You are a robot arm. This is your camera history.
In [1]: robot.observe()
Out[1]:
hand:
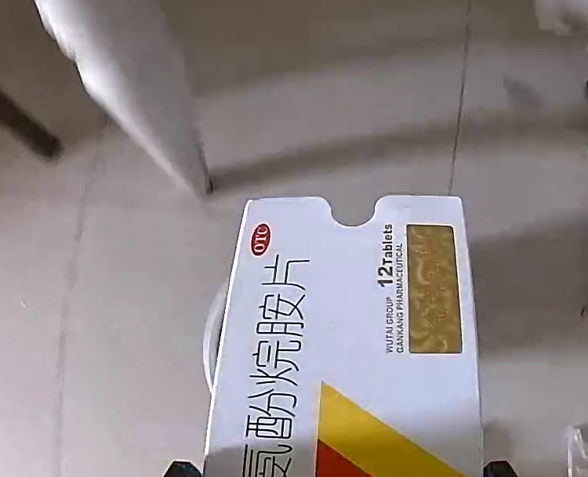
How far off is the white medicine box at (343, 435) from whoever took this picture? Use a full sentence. The camera sees the white medicine box at (343, 435) at a depth of 9.5 centimeters.
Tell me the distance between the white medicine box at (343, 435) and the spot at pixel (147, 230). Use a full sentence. The straight-line distance between the white medicine box at (343, 435) and the spot at pixel (147, 230) is 68.1 centimeters.
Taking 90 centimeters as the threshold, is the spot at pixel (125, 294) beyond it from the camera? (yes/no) no
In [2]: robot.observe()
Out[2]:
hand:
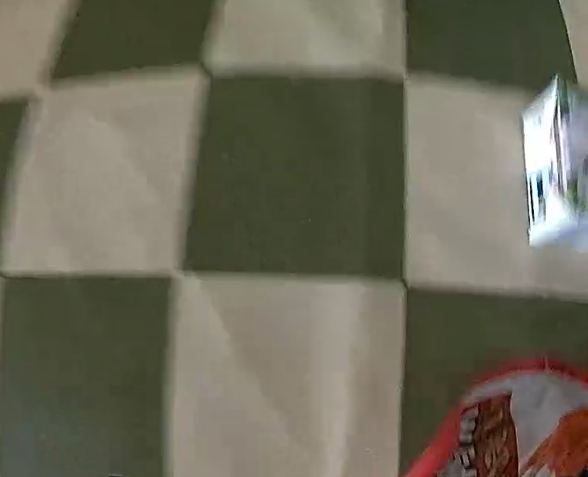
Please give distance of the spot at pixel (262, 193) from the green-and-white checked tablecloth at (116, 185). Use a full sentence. The distance separating the spot at pixel (262, 193) and the green-and-white checked tablecloth at (116, 185) is roughly 5.0 centimeters.
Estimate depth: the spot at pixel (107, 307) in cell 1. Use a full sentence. The spot at pixel (107, 307) in cell 1 sits 71.1 centimeters from the camera.
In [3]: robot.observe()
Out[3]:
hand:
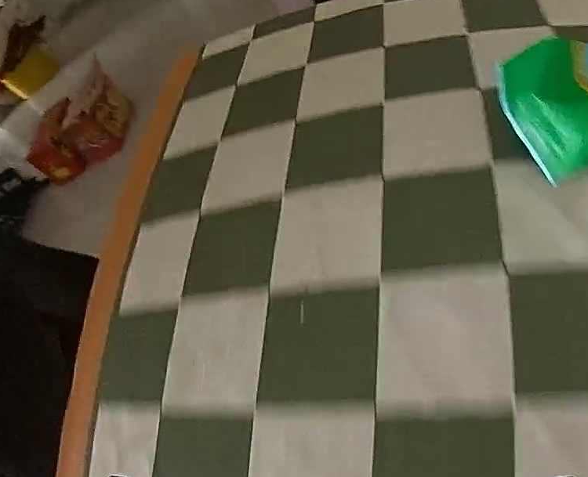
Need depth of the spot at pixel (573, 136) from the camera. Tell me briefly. The depth of the spot at pixel (573, 136) is 23.9 centimeters.
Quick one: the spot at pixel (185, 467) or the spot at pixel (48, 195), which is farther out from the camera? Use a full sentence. Of the two, the spot at pixel (48, 195) and the spot at pixel (185, 467), the farther is the spot at pixel (48, 195).
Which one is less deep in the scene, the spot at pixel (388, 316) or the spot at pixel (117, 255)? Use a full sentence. Between the spot at pixel (388, 316) and the spot at pixel (117, 255), the one more in the foreground is the spot at pixel (388, 316).
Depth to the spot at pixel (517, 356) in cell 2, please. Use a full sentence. Looking through the camera, the spot at pixel (517, 356) in cell 2 is about 13.3 centimeters away.
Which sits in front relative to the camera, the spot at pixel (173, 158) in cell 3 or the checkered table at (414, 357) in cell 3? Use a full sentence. Of the spot at pixel (173, 158) in cell 3 and the checkered table at (414, 357) in cell 3, the one in front from the camera's view is the checkered table at (414, 357) in cell 3.
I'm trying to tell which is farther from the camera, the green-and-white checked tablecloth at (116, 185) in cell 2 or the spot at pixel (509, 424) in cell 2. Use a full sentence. Given the green-and-white checked tablecloth at (116, 185) in cell 2 and the spot at pixel (509, 424) in cell 2, the farther one from the lens is the green-and-white checked tablecloth at (116, 185) in cell 2.
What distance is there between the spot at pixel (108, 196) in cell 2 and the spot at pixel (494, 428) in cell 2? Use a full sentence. The spot at pixel (494, 428) in cell 2 lies at a distance from the spot at pixel (108, 196) in cell 2 of about 14.4 centimeters.
